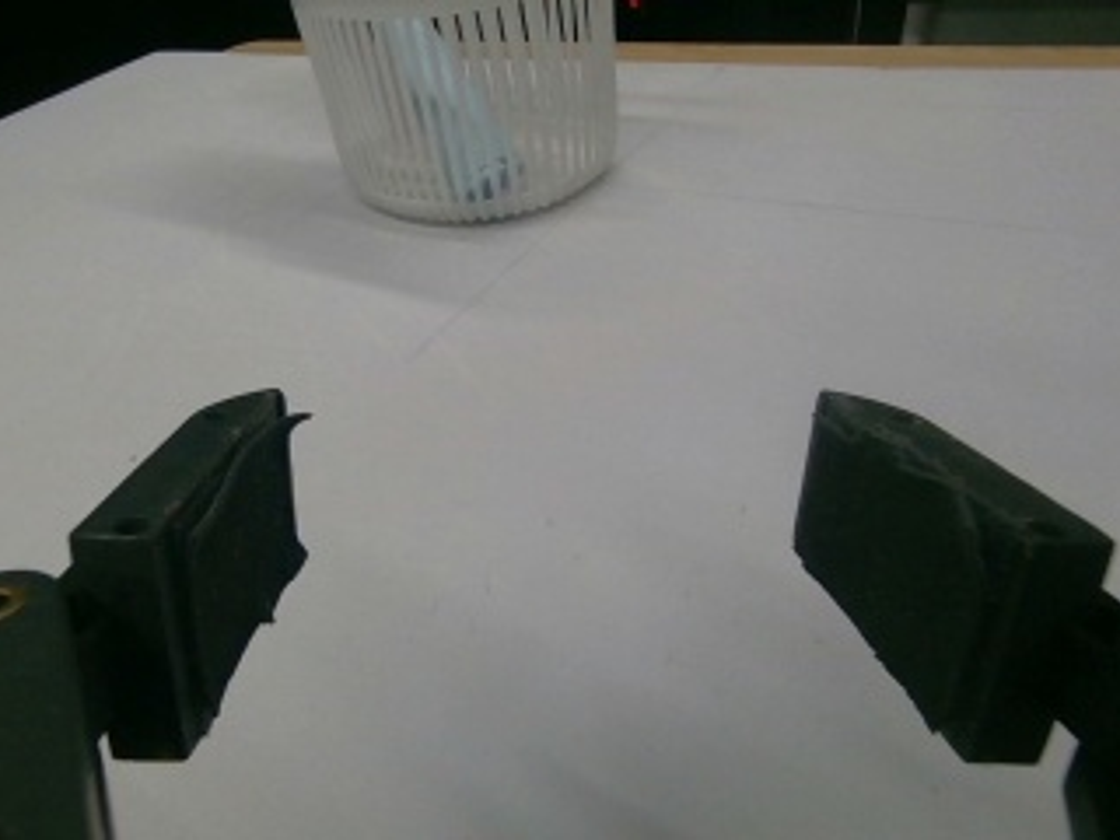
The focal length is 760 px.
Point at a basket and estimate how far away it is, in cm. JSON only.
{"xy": [467, 82], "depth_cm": 27.4}
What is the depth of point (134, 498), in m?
0.072
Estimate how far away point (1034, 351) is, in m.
0.203
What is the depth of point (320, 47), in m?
0.293
